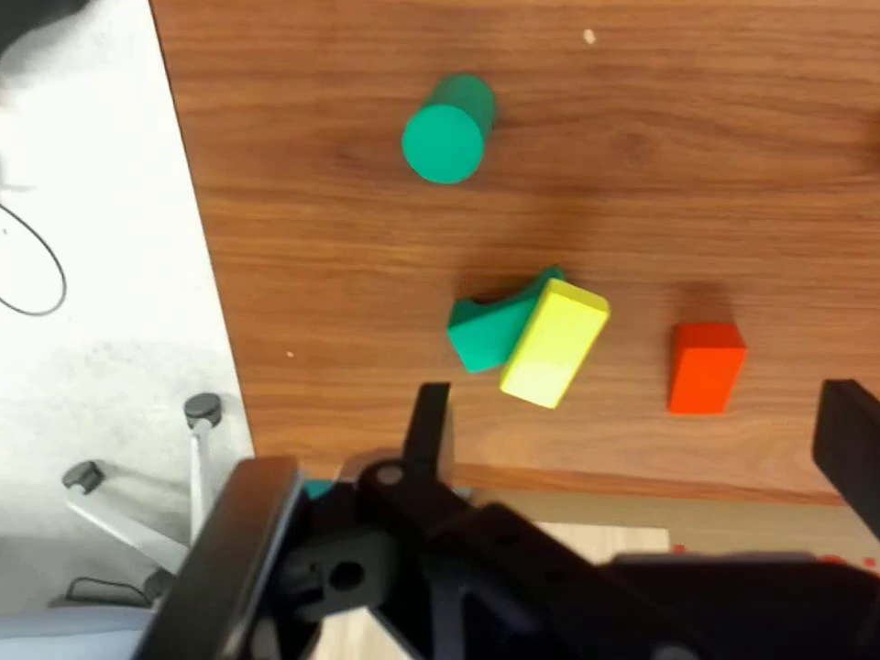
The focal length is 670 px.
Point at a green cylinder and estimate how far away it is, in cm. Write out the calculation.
Position in the image: (448, 126)
Endpoints: (422, 105), (482, 153)
Size in pixels = √((482 - 422)² + (153 - 105)²) = 77 px
Actual size ≈ 2.8 cm
Distance = focal length × actual size / size in pixels = 670 × 2.8 / 77 = 24.4 cm
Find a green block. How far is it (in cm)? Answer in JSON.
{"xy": [485, 326], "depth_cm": 32.9}
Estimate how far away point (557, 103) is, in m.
0.301
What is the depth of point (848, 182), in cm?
30.9
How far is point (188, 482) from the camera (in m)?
1.577
